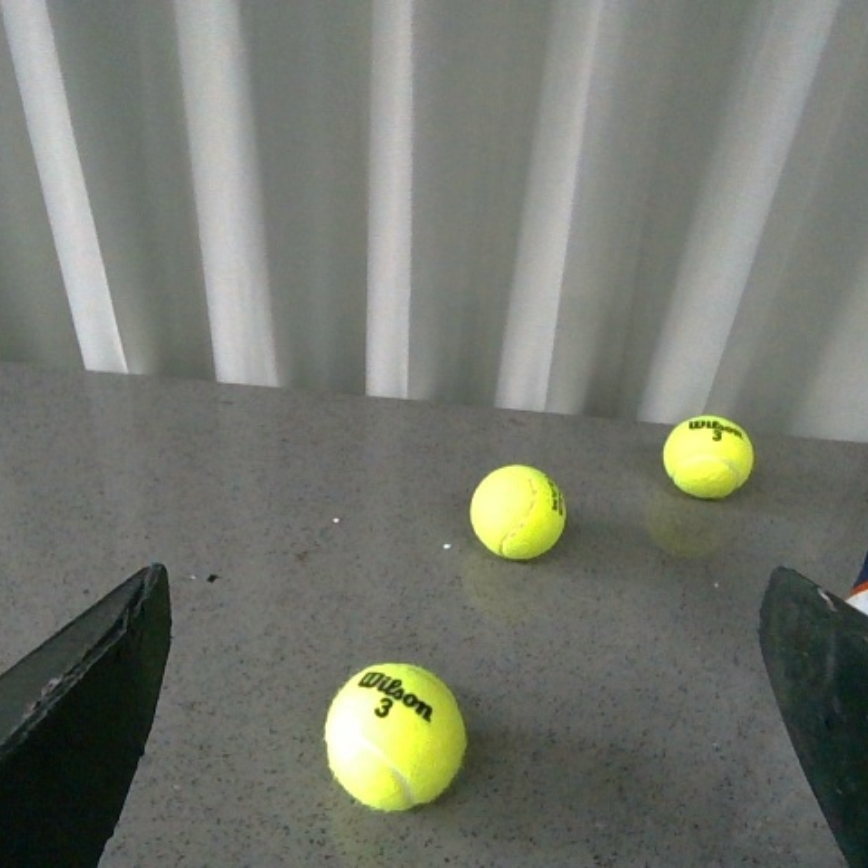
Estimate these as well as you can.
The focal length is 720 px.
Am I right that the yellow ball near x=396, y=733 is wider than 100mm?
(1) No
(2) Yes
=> 1
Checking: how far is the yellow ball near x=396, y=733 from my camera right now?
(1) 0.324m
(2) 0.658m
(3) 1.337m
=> 1
